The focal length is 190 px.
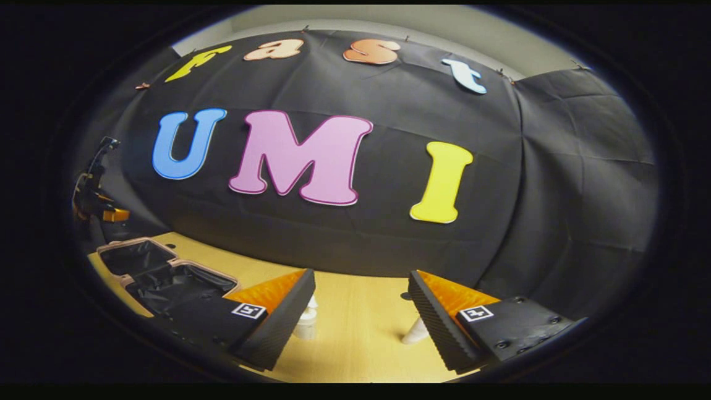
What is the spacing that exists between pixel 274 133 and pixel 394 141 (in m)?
0.332

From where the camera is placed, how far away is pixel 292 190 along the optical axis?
49.0 centimetres

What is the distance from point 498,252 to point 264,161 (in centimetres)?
95.1

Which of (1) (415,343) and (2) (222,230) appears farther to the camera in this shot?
(2) (222,230)

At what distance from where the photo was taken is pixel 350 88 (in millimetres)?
445

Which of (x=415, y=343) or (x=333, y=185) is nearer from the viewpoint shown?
(x=415, y=343)

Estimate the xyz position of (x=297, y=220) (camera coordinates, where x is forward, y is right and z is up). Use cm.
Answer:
(51.0, -16.5, -6.4)

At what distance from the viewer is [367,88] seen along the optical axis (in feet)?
1.467

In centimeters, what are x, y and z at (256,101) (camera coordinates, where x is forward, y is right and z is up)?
(42.9, -30.7, 35.1)

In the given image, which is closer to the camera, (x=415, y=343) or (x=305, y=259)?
(x=415, y=343)

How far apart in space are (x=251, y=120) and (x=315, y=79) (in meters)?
0.234

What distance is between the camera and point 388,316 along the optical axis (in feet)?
1.179

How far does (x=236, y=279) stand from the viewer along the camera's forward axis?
12.84 inches

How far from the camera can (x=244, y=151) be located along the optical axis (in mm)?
453

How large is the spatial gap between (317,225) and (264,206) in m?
0.168

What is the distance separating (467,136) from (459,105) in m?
0.133

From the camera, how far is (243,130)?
440 mm

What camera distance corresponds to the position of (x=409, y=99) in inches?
18.08

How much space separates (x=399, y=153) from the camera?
487 millimetres

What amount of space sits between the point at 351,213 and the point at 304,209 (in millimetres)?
130

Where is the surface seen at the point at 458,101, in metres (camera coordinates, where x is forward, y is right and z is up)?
(0.464, 0.341, 0.386)
